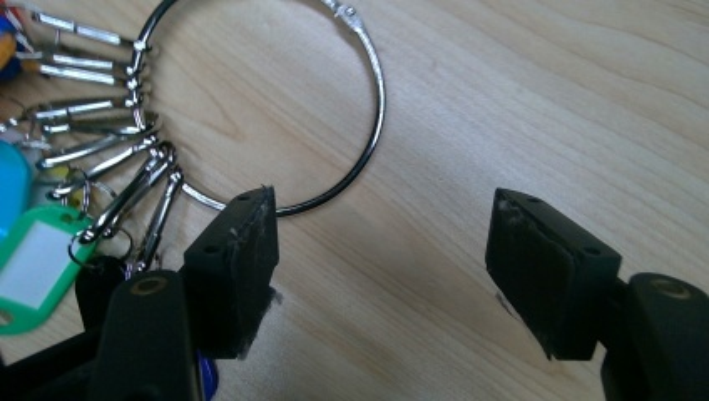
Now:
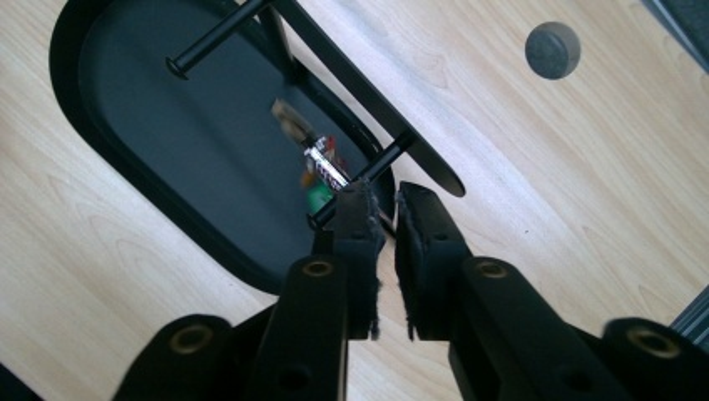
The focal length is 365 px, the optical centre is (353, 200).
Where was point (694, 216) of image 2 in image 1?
out of view
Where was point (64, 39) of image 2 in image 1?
out of view
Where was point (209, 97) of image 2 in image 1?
out of view
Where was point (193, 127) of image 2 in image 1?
out of view
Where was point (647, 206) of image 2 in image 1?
out of view
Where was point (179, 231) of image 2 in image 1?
out of view
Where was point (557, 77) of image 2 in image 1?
out of view
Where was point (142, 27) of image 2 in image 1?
out of view
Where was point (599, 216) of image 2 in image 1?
out of view
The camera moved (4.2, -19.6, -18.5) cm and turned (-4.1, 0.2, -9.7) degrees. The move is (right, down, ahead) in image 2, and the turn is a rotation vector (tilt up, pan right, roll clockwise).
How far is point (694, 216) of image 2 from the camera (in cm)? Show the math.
Match in image 1: out of view, so can't triangulate
Depth by eye ≈ 32.5 cm
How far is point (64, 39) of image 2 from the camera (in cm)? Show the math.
Match in image 1: out of view, so can't triangulate
Depth by eye ≈ 28.5 cm
